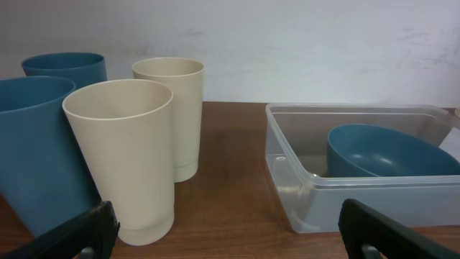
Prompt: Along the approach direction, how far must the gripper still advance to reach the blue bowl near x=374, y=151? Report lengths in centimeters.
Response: 27.7

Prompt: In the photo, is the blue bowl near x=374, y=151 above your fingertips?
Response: Yes

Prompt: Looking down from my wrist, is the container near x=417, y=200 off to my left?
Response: No

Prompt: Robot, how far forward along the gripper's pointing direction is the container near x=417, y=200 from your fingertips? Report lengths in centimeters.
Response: 12.8

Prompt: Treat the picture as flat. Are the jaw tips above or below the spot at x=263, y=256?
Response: Above

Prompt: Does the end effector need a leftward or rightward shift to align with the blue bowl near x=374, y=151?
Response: right

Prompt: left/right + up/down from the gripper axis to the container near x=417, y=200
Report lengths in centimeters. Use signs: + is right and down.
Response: [21.1, 11.3]

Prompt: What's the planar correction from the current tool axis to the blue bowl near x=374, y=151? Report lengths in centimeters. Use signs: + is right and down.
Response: [25.3, 14.0]

